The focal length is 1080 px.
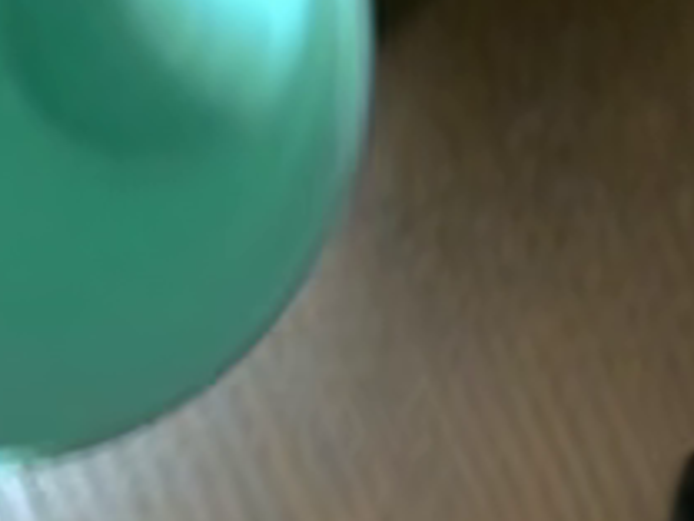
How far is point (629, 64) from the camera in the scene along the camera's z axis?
172 millimetres

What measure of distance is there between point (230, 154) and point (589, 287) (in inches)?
2.43

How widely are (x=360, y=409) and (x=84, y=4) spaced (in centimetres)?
8.2

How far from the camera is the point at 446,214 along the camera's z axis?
17.9cm

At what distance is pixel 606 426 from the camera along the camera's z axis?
0.188m

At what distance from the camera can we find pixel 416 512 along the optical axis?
0.631ft

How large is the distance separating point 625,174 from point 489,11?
0.111 feet

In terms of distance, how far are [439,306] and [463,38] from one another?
44mm

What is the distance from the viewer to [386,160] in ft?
0.578

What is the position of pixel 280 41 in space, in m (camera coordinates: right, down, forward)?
(-0.011, -0.035, 0.168)

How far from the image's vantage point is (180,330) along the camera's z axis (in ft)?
0.363

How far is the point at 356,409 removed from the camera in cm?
18.8

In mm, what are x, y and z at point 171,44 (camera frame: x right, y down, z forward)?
(-28, -35, 169)

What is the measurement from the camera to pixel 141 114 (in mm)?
172

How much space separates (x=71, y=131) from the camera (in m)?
0.171

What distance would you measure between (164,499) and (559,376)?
7.1 centimetres

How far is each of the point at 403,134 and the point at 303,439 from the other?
55 mm

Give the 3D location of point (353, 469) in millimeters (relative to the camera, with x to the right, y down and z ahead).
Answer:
(0, 35, 191)
